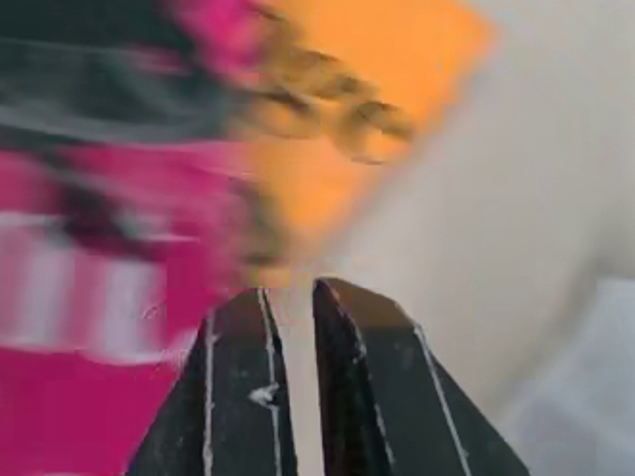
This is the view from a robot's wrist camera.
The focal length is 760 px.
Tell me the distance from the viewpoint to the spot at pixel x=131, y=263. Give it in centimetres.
12.9 cm

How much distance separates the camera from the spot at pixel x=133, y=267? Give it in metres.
0.129 m

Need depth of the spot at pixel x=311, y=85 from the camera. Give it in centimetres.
19.2 cm

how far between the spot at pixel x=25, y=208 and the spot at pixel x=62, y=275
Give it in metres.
0.014 m

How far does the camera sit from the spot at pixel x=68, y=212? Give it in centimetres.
12.9 cm

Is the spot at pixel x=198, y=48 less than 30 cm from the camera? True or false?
true

